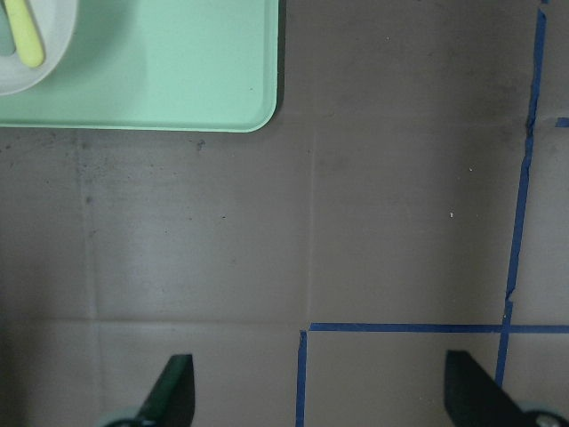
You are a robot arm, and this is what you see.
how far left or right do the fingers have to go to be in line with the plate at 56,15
0.244 m left

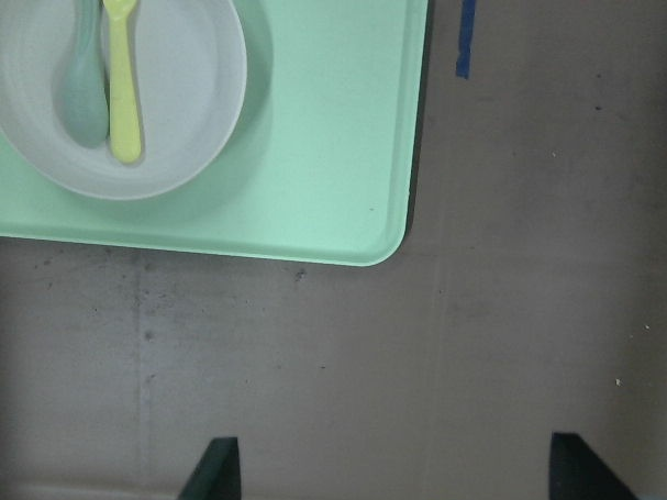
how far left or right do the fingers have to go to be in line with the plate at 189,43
0.137 m left

